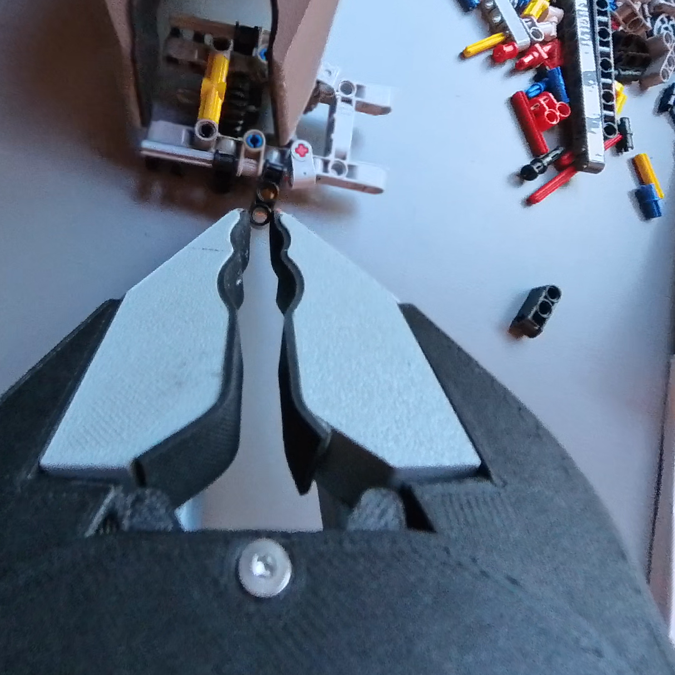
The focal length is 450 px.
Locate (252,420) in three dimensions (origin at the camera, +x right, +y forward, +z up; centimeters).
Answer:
(-3.1, 15.6, -2.6)

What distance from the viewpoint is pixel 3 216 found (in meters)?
0.127

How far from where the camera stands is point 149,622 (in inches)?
1.92

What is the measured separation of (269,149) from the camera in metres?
0.142

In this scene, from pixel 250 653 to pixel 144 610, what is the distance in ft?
0.038

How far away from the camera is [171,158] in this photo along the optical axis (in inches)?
5.30

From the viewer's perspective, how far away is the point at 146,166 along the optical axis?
14.5 cm

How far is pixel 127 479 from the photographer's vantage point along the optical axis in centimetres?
6.3

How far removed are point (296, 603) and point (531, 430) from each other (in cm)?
4.5

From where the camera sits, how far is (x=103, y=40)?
14.1 cm

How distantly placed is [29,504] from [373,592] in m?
0.044

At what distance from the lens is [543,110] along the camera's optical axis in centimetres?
20.3

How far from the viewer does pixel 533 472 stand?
0.243 ft

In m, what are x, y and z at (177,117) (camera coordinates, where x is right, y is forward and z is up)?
(-0.058, 0.142, 0.079)

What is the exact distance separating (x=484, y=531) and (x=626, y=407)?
0.175 meters

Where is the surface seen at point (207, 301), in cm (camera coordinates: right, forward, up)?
(-2.8, 9.2, 0.8)
